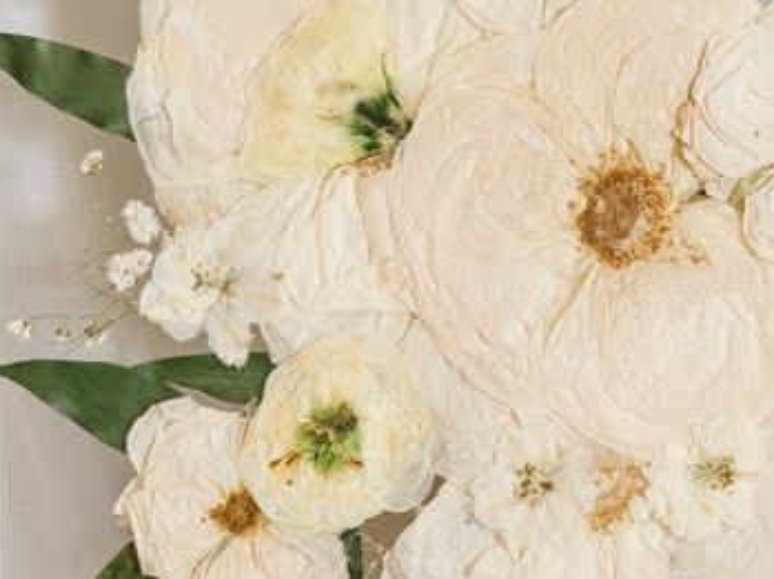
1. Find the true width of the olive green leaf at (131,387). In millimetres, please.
roughly 18 millimetres
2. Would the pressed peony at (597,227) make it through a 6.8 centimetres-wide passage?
no
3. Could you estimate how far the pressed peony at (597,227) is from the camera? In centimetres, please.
roughly 59 centimetres
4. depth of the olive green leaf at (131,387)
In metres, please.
roughly 0.60 metres
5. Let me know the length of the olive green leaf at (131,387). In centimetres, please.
roughly 6 centimetres
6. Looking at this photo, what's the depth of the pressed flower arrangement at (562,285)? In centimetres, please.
roughly 59 centimetres
